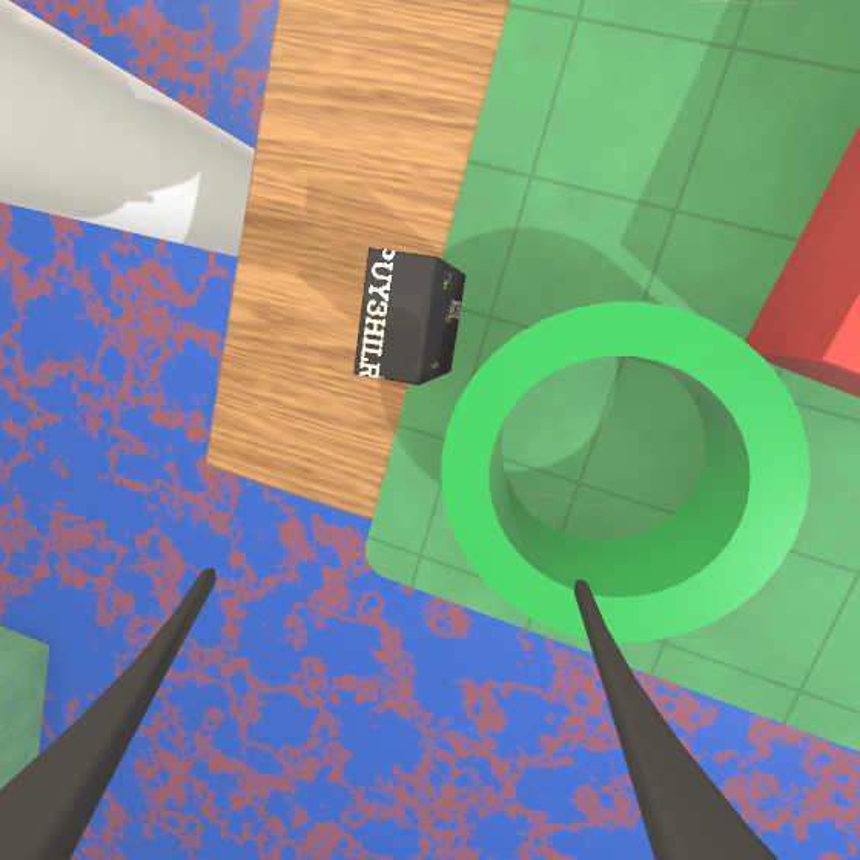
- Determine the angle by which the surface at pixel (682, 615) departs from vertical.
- 90 degrees
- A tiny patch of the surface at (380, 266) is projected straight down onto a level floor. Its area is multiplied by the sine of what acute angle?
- 90 degrees
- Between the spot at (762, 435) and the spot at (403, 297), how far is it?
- 11cm
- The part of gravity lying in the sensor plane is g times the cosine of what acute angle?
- 74 degrees
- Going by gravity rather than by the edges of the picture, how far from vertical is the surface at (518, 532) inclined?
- 0 degrees
